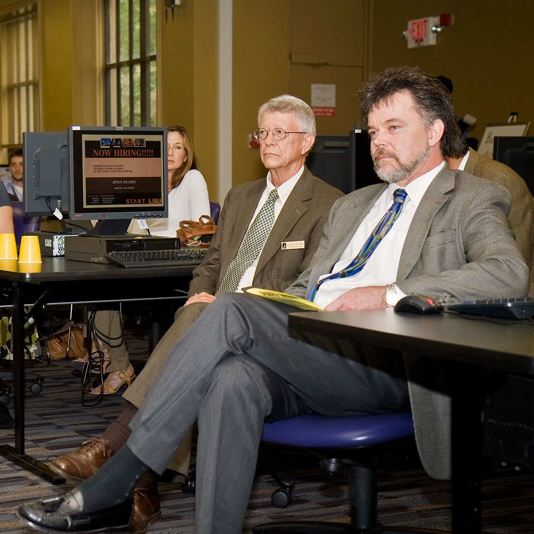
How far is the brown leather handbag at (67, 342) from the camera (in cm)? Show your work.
Edges: (47, 348), (87, 348)
Actual size ≈ 23.0 cm
Apparent size = 87 - 47 = 40 px
Focal length ≈ 880 px
Distance from the camera = focal length · actual size / apparent size = 880 · 23.0 / 40 = 506.0 cm
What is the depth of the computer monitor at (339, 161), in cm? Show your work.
Edges: (305, 164), (370, 147)
Actual size ≈ 27.4 cm
Apparent size = √((370 - 305)² + (164 - 147)²) = 67 px
Distance from the camera = focal length · actual size / apparent size = 880 · 27.4 / 67 = 359.9 cm
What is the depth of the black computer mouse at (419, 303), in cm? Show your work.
Edges: (395, 304), (443, 309)
Actual size ≈ 8.7 cm
Apparent size = √((443 - 395)² + (309 - 304)²) = 48 px
Distance from the camera = focal length · actual size / apparent size = 880 · 8.7 / 48 = 159.5 cm
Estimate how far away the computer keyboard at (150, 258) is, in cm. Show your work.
Edges: (105, 257), (205, 253)
Actual size ≈ 34.9 cm
Apparent size = √((205 - 105)² + (257 - 253)²) = 100 px
Distance from the camera = focal length · actual size / apparent size = 880 · 34.9 / 100 = 307.1 cm
